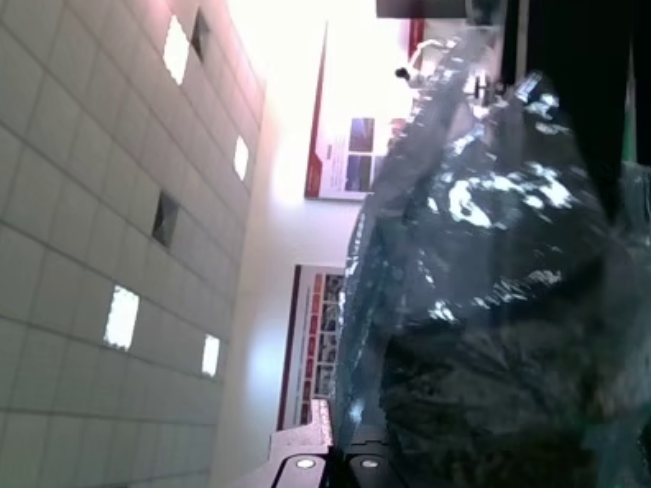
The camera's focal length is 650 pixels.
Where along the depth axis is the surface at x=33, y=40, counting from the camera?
14.1 ft
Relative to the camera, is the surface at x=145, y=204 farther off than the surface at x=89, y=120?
Yes
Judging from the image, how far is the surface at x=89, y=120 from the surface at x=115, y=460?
9.9 ft
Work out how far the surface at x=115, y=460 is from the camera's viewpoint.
19.2 ft
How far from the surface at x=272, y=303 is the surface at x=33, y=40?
16.6 ft
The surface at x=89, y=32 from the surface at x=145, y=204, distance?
5.7 ft
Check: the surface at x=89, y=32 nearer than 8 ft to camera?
No
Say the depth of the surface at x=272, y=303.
28.4 ft
